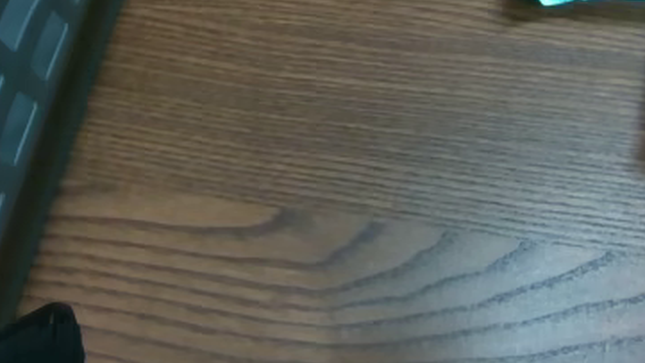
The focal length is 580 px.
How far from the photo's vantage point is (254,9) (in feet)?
0.936

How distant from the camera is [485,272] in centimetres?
22.7

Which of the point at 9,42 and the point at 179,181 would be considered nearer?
the point at 9,42

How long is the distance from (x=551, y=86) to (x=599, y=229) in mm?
65

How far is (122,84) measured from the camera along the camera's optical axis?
0.933 ft

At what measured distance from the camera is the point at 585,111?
239 millimetres

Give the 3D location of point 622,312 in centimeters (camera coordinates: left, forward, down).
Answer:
(-11.3, 21.3, 4.9)

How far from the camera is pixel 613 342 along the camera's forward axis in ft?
0.693

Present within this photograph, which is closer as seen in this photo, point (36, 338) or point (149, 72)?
point (36, 338)

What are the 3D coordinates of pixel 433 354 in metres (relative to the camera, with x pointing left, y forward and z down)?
(-0.042, 0.222, 0.065)

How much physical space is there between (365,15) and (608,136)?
12.4cm

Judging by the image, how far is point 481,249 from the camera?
0.755 ft

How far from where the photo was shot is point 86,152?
0.906 ft

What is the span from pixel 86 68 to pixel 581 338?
24.2cm

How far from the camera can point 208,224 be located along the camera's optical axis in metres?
0.254

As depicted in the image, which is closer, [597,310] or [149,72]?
[597,310]

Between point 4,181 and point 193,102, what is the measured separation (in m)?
0.087

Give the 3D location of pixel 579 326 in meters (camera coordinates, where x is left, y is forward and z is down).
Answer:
(-0.097, 0.215, 0.055)

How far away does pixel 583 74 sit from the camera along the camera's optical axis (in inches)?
9.62

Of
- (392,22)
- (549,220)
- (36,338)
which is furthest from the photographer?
(392,22)

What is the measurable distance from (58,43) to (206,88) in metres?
0.066

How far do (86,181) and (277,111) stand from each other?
0.091m

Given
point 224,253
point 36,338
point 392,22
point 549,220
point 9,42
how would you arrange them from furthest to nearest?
point 392,22 → point 224,253 → point 549,220 → point 9,42 → point 36,338
